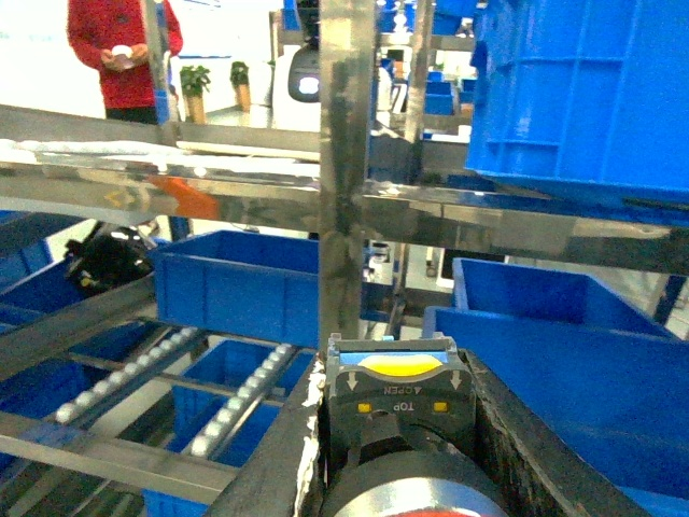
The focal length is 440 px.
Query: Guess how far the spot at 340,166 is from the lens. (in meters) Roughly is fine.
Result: The spot at 340,166 sits about 0.33 meters away.
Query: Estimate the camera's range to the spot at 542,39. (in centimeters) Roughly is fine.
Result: The spot at 542,39 sits about 28 centimeters away.
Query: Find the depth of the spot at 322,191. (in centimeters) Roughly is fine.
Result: 34 centimeters or so.
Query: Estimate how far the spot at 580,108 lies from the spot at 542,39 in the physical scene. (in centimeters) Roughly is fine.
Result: Somewhere around 5 centimeters.
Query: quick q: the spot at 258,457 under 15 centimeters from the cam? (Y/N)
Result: Y.
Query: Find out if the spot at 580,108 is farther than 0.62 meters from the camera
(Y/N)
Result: N.
